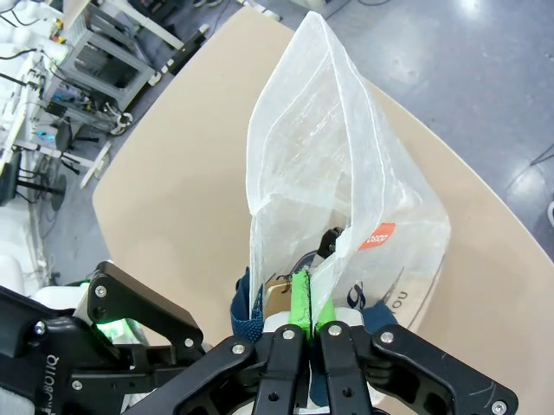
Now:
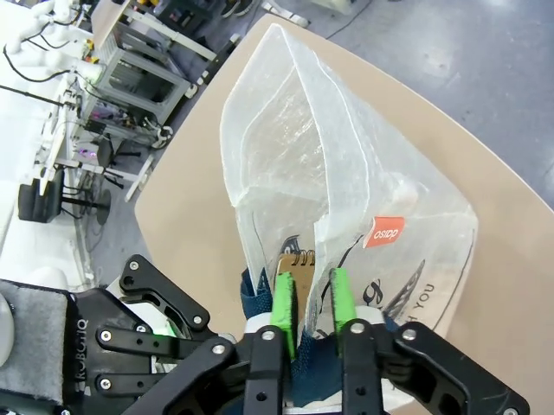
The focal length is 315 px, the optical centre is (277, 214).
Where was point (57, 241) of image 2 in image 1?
[11, 226]
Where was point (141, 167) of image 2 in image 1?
[98, 153]
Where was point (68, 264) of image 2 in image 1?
[21, 250]
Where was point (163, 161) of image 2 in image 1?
[124, 150]
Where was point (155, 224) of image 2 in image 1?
[114, 215]
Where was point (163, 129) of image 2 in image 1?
[123, 115]
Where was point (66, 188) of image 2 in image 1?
[22, 171]
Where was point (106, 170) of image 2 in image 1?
[63, 155]
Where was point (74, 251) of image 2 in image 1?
[27, 236]
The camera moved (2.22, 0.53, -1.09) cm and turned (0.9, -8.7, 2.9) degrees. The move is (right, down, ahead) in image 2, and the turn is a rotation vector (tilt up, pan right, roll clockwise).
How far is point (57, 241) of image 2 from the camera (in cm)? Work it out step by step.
Same point in image 1: (11, 226)
Lens distortion: too large to triangulate
Depth by eye ~ 307.2 cm
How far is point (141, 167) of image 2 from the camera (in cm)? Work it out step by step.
Same point in image 1: (98, 153)
Lens distortion: too large to triangulate
Depth by eye ~ 253.8 cm
